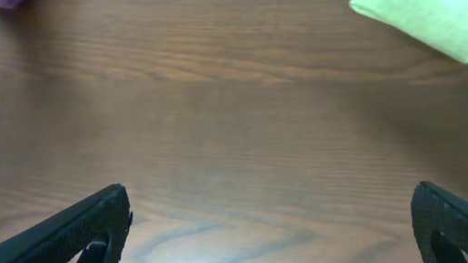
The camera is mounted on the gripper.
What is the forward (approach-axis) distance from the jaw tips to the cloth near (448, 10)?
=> Still 324 millimetres.
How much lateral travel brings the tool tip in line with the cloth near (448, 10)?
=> Probably 234 millimetres right.
